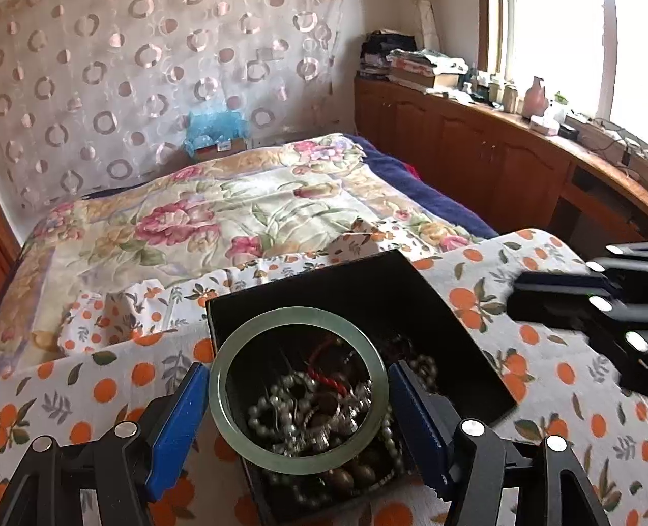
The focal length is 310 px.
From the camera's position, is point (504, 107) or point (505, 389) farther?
point (504, 107)

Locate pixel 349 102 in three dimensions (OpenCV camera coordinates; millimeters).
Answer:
(191, -1116, 1974)

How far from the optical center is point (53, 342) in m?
0.472

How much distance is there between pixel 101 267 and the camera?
71.8 cm

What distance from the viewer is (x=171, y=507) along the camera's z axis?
4.75 inches

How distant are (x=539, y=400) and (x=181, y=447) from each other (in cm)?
23.0

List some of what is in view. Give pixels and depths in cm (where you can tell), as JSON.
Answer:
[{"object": "pale green jade bangle", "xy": [298, 390]}, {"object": "open black box", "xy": [447, 327], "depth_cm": 16.6}, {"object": "wooden cabinet", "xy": [478, 143], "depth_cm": 125.9}, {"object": "floral bedspread", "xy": [250, 204], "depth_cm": 94.0}]

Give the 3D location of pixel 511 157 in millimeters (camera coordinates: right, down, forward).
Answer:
(815, -467, 1123)

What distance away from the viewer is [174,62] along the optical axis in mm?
1357

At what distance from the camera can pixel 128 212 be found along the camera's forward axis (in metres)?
0.948

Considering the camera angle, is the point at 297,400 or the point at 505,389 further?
the point at 297,400

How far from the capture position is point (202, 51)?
1.397 m

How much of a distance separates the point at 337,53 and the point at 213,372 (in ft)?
7.068

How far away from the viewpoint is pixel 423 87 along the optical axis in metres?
1.450

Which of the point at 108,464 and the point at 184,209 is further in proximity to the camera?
the point at 184,209

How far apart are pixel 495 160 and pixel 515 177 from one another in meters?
0.128

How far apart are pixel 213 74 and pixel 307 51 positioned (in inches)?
23.41

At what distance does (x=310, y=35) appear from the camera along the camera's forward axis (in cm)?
156.8
